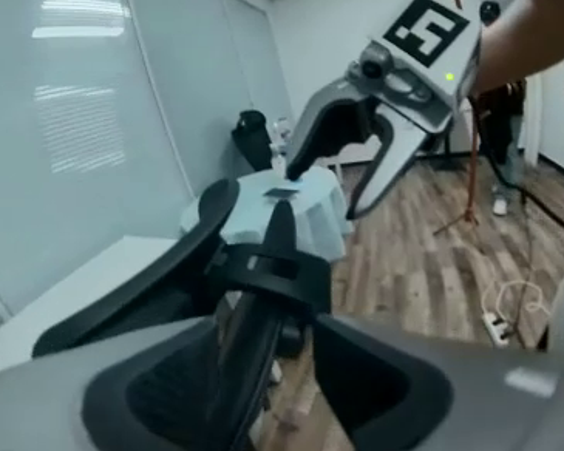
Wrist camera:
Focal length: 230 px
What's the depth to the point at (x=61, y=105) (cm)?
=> It's roughly 66.6 cm from the lens.
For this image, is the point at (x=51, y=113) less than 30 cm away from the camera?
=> No.
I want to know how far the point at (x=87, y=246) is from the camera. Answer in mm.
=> Its depth is about 845 mm.
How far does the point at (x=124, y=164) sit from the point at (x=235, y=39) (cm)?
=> That's roughly 183.4 cm.
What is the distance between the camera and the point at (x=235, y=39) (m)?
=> It's 1.892 m away.
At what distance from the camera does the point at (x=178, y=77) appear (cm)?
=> Estimated at 130.3 cm.
